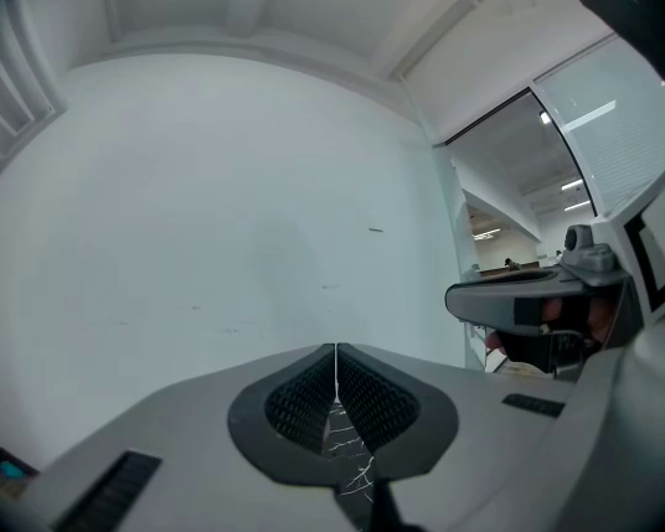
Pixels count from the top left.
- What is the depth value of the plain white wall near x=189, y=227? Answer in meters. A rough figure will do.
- approximately 0.57 m
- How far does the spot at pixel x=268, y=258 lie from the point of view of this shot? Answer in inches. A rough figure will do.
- approximately 27 in
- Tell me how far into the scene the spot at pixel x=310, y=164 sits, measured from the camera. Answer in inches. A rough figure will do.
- approximately 32 in
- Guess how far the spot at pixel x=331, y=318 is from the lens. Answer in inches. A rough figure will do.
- approximately 30 in
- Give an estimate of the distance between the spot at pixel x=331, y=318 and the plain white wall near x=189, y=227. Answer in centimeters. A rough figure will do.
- approximately 65 cm
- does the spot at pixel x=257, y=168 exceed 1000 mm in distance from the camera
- no
